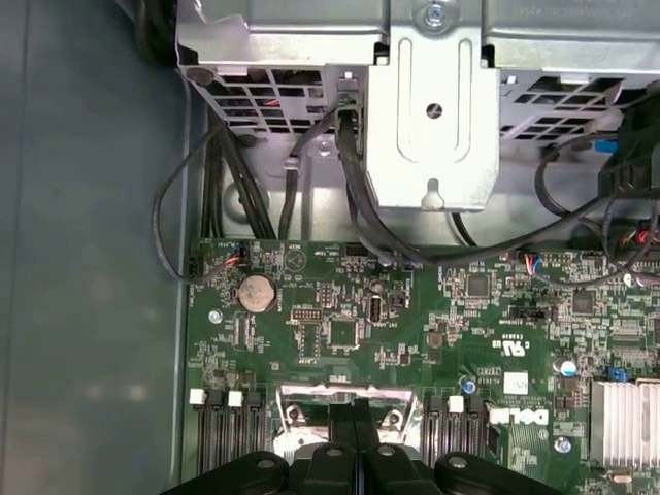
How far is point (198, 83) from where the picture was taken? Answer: Point (198, 83) sits 16.9 cm from the camera.
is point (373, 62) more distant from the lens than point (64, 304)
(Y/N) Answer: Y
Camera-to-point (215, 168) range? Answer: The range from the camera to point (215, 168) is 24.7 cm.
